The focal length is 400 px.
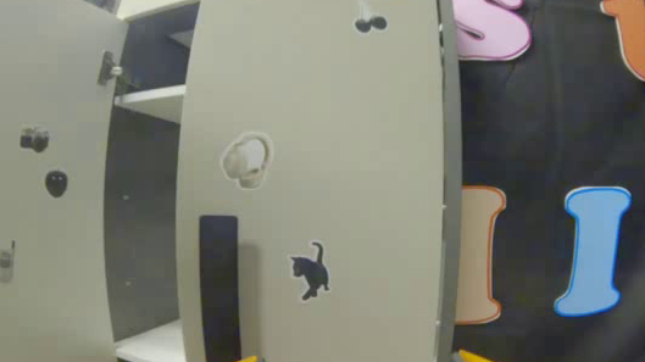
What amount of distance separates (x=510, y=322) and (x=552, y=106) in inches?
19.76

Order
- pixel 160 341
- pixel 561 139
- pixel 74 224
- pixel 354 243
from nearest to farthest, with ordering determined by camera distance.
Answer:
pixel 354 243 < pixel 74 224 < pixel 160 341 < pixel 561 139

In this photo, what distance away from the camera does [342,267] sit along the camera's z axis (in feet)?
1.260

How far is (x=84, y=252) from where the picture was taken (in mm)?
493

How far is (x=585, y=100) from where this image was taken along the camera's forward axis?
64.6 centimetres

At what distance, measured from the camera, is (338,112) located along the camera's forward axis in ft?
1.267

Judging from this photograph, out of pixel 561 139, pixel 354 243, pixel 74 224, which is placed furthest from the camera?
pixel 561 139

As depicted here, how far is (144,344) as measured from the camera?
1.837 feet

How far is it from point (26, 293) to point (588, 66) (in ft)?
3.509

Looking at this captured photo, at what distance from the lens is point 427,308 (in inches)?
14.83

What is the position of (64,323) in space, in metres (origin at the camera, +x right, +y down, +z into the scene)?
(-0.376, 0.223, 0.434)

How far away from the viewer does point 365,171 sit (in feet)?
1.277

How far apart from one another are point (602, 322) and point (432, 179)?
0.618 meters

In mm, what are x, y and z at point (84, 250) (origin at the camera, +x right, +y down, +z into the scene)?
(-355, 111, 493)

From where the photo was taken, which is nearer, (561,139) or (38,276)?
(38,276)

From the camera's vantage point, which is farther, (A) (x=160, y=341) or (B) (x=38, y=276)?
(A) (x=160, y=341)

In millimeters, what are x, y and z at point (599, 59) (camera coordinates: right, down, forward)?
(579, -306, 639)

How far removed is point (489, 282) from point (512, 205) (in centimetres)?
17.7

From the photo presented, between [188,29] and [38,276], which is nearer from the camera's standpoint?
[38,276]

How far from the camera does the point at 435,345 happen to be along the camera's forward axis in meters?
0.370

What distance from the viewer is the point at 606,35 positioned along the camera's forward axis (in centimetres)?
63.4

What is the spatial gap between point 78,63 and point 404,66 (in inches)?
17.77

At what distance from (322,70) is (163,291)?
0.547 m
